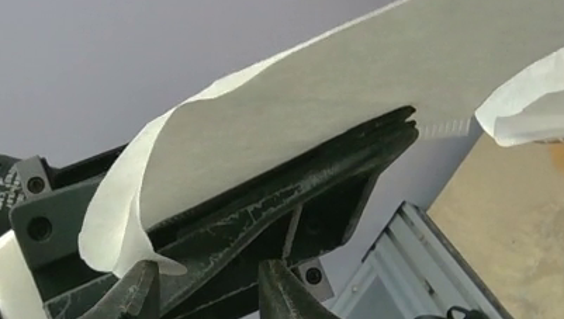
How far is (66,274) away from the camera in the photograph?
0.18 meters

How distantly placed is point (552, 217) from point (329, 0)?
0.979 ft

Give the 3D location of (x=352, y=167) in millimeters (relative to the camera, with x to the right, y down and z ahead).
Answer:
(16, 2, 147)

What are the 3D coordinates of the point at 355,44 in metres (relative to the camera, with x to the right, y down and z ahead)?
(0.014, -0.022, 0.123)

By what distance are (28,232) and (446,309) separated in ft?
1.81

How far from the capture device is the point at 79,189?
18.4cm

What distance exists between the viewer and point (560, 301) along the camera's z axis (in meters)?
0.55

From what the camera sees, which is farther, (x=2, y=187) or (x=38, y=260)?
(x=2, y=187)

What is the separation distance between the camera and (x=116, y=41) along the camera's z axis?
606 millimetres

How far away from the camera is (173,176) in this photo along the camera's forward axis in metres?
0.15

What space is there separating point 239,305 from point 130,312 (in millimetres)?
104

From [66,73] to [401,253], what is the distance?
43.8 cm

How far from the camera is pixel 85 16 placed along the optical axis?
58.9 cm

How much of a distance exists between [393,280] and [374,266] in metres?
0.04

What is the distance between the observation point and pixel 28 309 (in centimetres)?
19.1

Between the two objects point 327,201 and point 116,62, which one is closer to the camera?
point 327,201

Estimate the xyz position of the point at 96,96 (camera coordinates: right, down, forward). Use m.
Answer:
(-0.194, -0.066, 0.627)

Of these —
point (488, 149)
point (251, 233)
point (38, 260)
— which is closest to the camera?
point (251, 233)

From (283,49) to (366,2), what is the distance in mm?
96

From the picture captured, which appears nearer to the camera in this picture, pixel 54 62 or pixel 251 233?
pixel 251 233

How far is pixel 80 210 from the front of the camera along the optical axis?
18.4cm

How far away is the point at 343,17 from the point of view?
2.141 feet

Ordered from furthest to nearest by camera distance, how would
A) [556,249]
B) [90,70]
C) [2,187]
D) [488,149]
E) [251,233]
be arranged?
[488,149]
[90,70]
[556,249]
[2,187]
[251,233]
